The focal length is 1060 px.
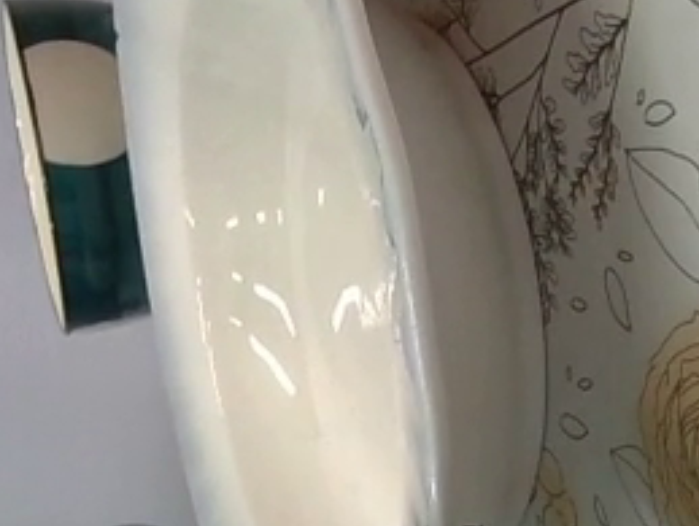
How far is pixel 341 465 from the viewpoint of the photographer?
252 mm

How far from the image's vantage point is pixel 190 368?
0.295 m

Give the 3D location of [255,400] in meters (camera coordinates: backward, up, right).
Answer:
(-0.277, -0.036, -0.024)

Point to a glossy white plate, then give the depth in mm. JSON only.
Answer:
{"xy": [290, 219], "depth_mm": 261}

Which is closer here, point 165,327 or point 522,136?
point 522,136

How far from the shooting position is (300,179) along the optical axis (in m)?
0.254

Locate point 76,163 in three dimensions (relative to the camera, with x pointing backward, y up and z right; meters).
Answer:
(-0.339, 0.029, -0.082)

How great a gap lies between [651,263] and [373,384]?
10.2cm

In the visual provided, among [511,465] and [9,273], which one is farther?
[9,273]

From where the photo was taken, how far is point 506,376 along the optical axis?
16.9cm

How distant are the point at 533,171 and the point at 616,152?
26 mm

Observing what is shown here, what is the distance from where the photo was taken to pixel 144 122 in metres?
0.282

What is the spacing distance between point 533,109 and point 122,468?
45.7 cm

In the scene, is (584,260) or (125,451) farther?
(125,451)

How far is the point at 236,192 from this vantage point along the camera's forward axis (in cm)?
27.0

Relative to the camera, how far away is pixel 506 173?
0.181m

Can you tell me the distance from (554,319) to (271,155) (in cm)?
10.5

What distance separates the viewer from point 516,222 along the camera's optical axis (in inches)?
7.00
